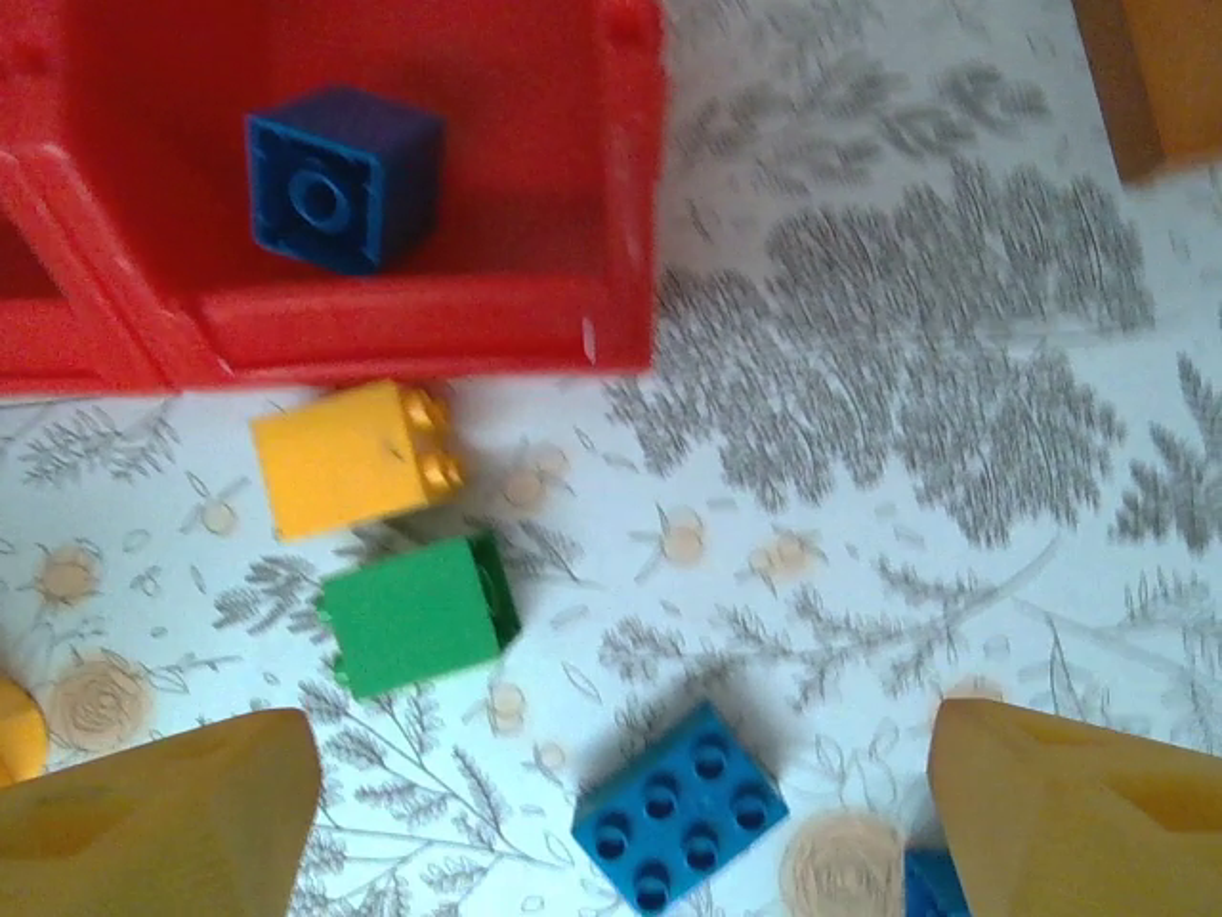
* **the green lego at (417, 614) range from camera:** 7.1 in
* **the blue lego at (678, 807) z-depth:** 7.4 in
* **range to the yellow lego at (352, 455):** 7.2 in
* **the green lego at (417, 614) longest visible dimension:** 1.8 in
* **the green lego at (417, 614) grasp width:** 1.2 in
